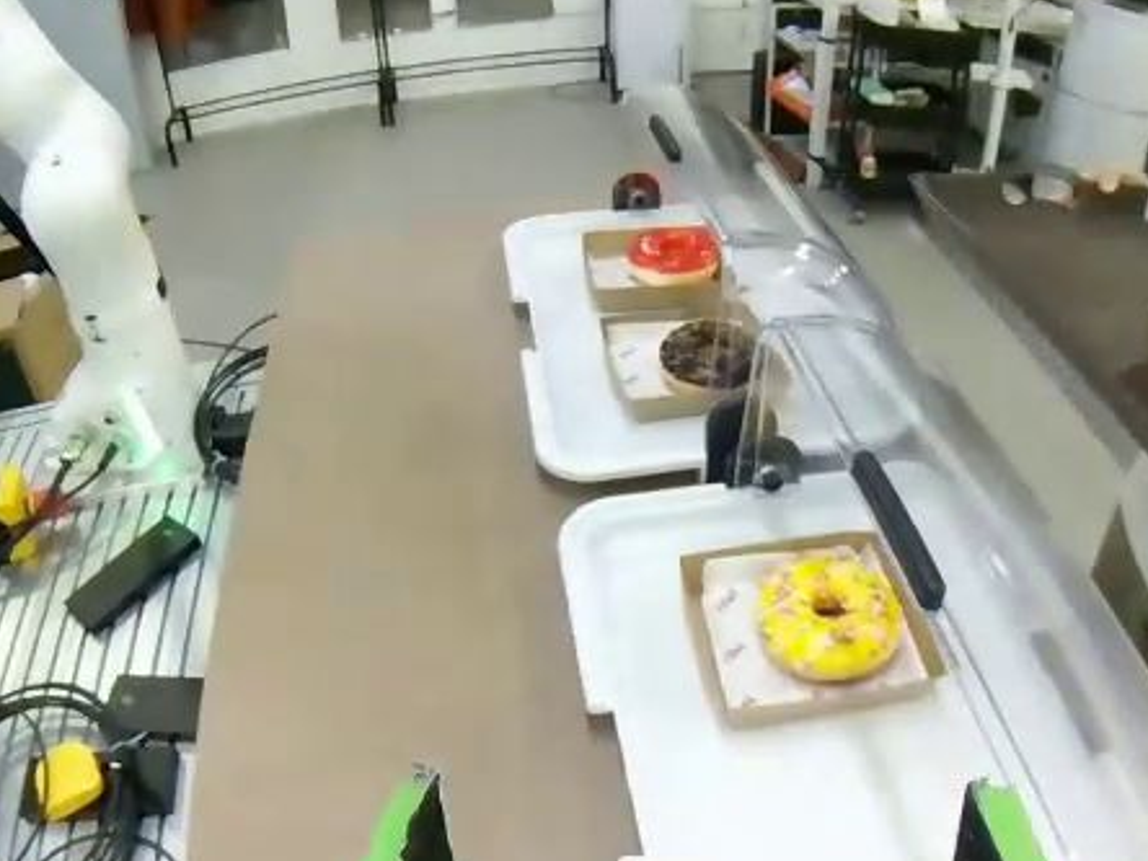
Would a gripper entering from the left border of the photo reach the donut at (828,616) sooner than one entering from the right border?

No

Suppose someone pokes the donut so it slides right in the picture; does it go toward the centre or away from the centre of the frame?

Away from the centre

